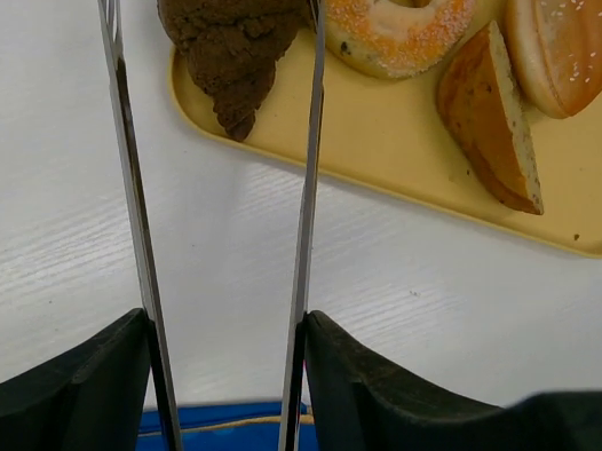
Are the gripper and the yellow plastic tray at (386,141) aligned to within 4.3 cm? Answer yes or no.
no

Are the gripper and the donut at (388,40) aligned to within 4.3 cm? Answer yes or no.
no

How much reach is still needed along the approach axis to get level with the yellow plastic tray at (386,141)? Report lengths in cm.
13.8 cm

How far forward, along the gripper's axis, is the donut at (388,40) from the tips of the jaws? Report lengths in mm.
147 mm

